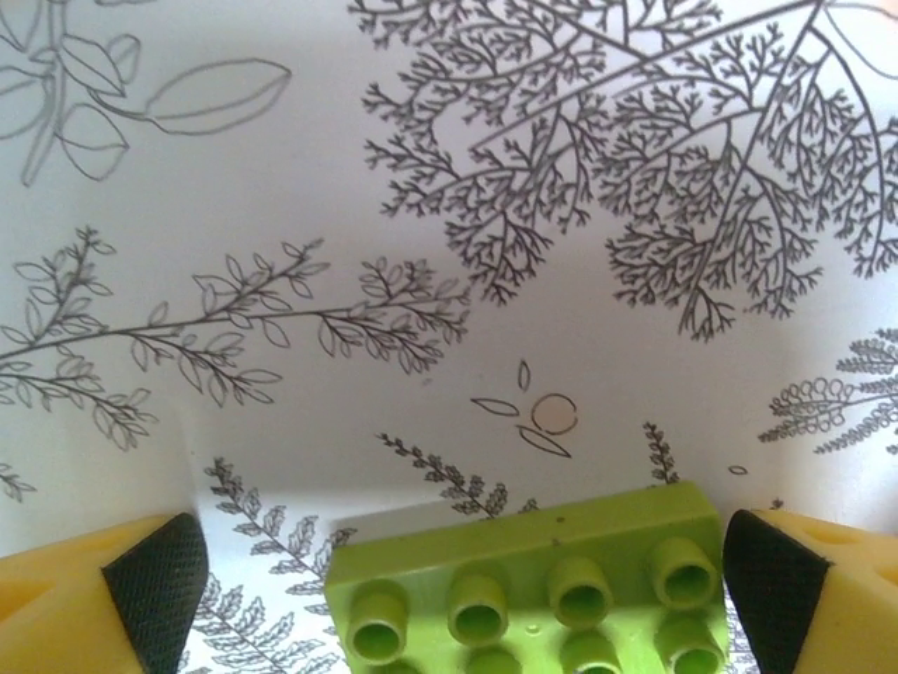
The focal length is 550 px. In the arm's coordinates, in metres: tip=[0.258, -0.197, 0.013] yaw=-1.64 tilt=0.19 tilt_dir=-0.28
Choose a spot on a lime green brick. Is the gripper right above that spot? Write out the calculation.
Lime green brick: at (604, 586)
Spot straight below the gripper: (464, 537)
Gap right in the picture ≈ 0.021 m
Gap up in the picture ≈ -0.003 m
Picture right, in the arm's axes = (cos(yaw), sin(yaw)) = (cos(-1.64), sin(-1.64)) = (-0.069, -0.998)
Picture up, in the arm's axes = (-sin(yaw), cos(yaw)) = (0.998, -0.069)
Move = gap right · picture right + gap up · picture up = 0.021 · (-0.069, -0.998) + (-0.003) · (0.998, -0.069) = (-0.004, -0.021) m
New position = tip + move = (0.258, -0.197) + (-0.004, -0.021) = (0.254, -0.218) m
Distance to move = √((-0.004)² + (-0.021)²) = 0.021 m
Lined up (within 0.02 m)? 0.021 ≥ 0.02, so no
